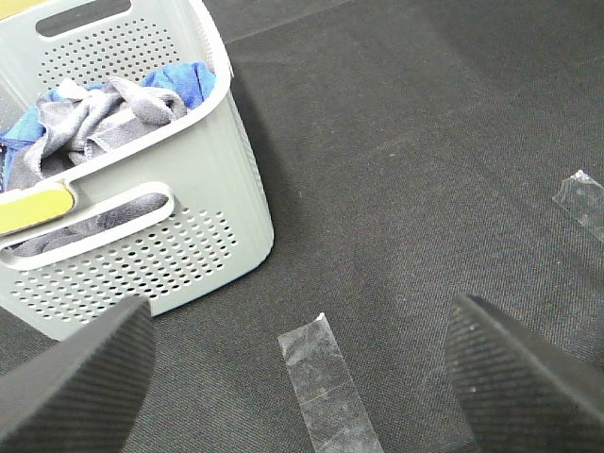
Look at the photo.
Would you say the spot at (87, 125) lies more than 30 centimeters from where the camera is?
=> yep
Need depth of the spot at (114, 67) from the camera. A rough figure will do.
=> ~61 centimeters
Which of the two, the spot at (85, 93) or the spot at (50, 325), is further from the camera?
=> the spot at (85, 93)
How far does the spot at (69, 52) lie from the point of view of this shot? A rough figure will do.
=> ~58 centimeters
